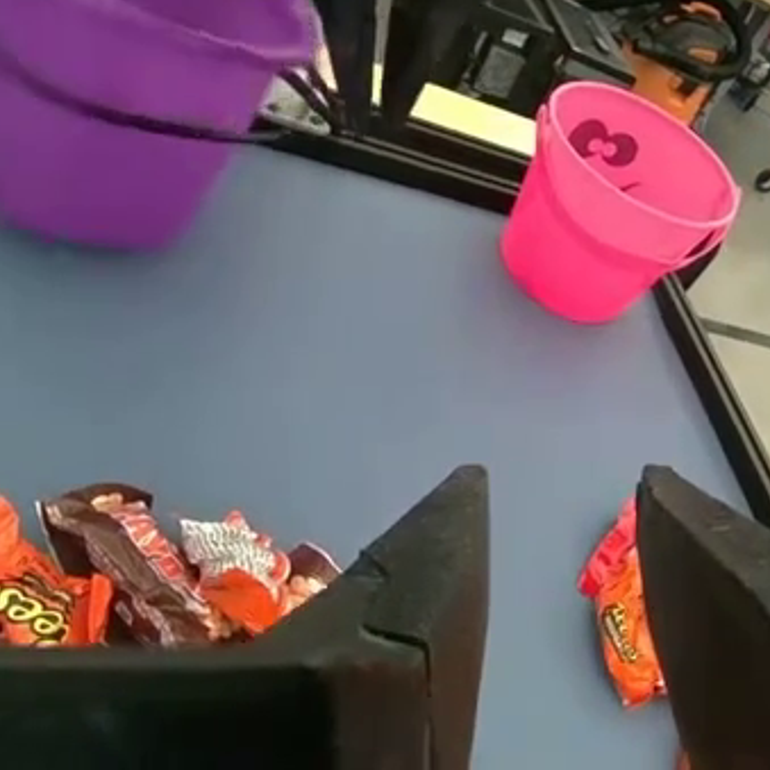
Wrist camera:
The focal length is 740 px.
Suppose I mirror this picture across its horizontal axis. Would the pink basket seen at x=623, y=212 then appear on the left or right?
Right.
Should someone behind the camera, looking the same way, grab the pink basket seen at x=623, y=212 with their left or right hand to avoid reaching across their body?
Right.
